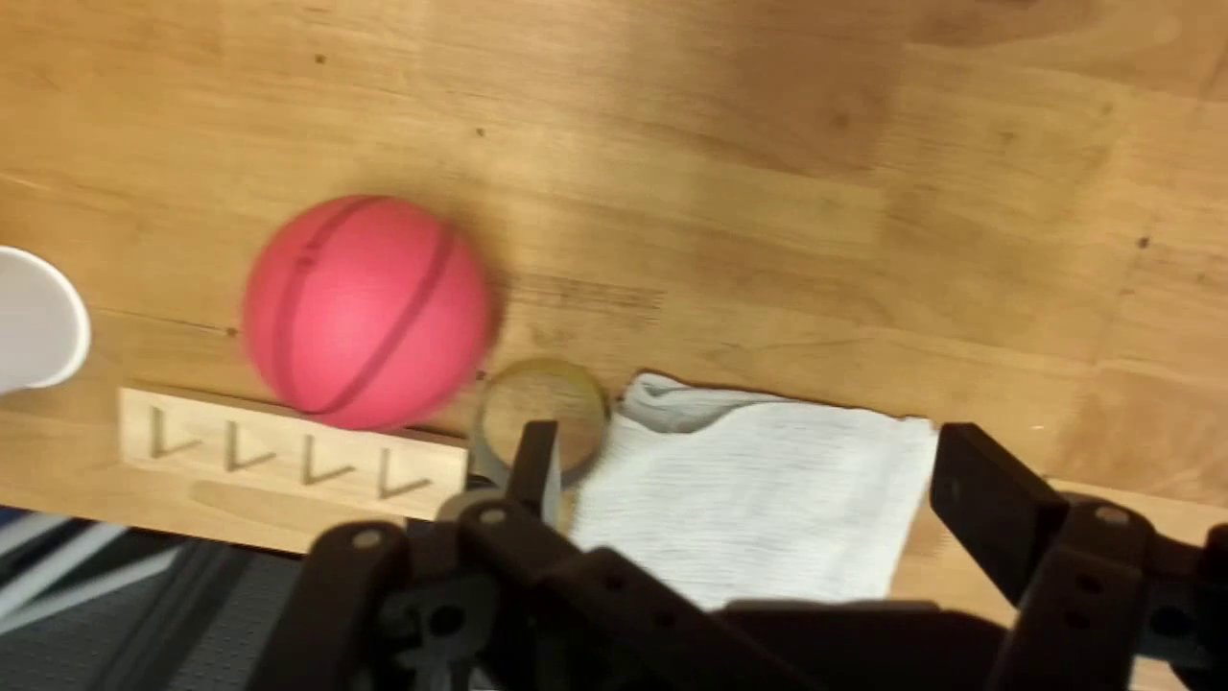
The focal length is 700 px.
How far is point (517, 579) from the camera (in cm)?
10.0
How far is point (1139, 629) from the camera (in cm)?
8.6
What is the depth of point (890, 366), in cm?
42.9
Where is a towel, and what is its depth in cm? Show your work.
Position in the image: (767, 499)
Edges: (585, 475), (909, 530)
Span in pixels = √((909 - 585)² + (530 - 475)²) = 329 px
Physical span ≈ 21.3 cm
Distance from the camera = focal length · physical span / span in pixels = 700 · 21.3 / 329 = 45.3 cm
